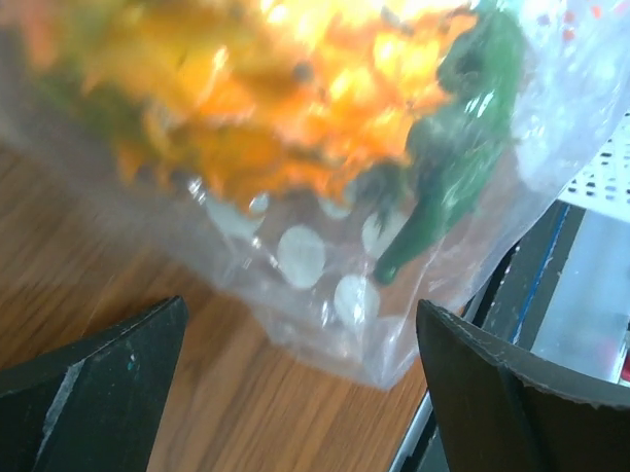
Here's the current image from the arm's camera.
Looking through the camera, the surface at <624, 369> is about 30 in away.
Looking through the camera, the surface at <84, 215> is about 5 in away.
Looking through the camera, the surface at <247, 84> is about 3 in away.
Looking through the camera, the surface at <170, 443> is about 6 in away.
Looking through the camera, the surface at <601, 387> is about 3 in away.
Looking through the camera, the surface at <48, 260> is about 5 in away.
